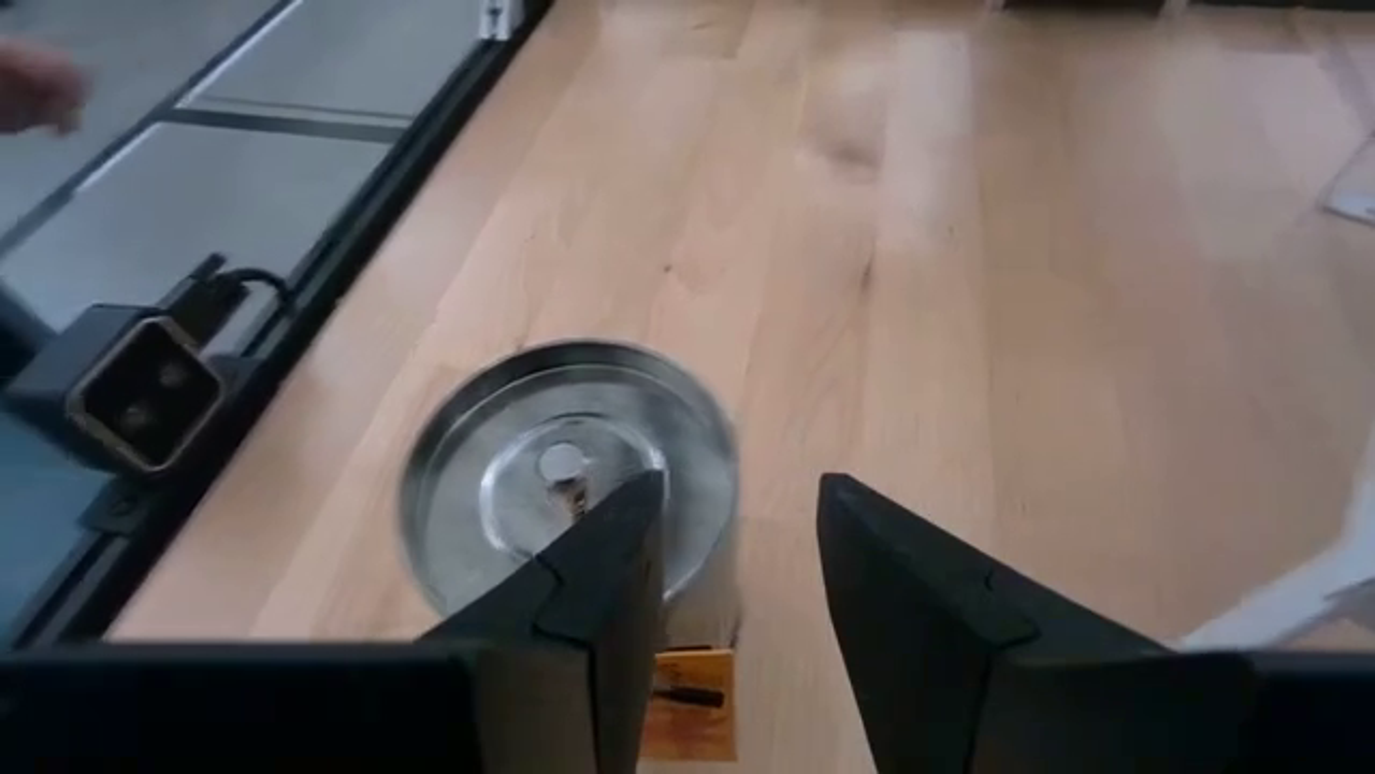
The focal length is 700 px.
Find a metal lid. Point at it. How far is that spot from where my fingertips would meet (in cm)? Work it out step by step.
Where the fingertips would meet: at (752, 503), depth ≈ 10.9 cm
Metal lid: at (585, 411), depth ≈ 16.1 cm
Ahead = object depth - fingertip depth = 16.1 - 10.9 = 5.2 cm
Right of the fingertips ≈ -3.3 cm
Down from the fingertips ≈ -1.2 cm
Total distance = sqrt(ahead^2 + right^2 + down^2) = sqrt(5.2^2 + (-3.3)^2 + (-1.2)^2) = 6.3 cm
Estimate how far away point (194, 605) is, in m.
0.23
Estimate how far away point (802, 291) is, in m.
0.30
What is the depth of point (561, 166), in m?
0.37
